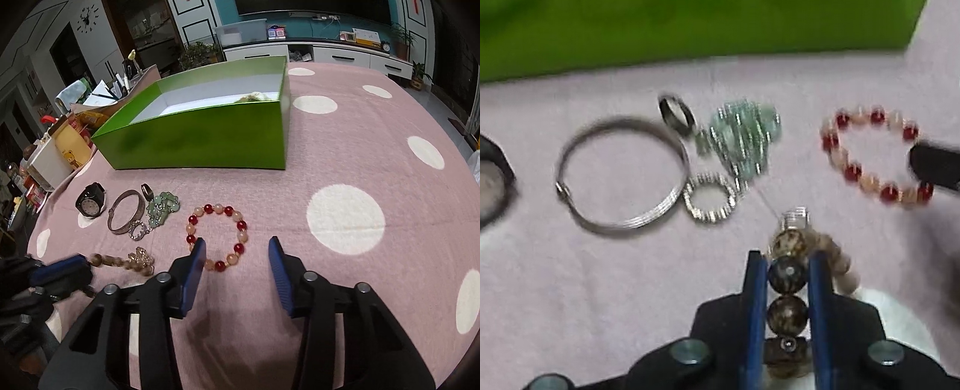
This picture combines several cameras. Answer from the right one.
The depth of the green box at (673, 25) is 22.1 cm.
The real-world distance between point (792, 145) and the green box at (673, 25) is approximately 8.5 cm.
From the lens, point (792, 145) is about 21.6 cm away.
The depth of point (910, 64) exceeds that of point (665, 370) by 18.0 cm.
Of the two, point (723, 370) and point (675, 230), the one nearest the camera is point (723, 370).
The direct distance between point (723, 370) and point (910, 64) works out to 23.8 cm.
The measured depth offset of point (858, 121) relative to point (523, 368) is 6.9 cm.
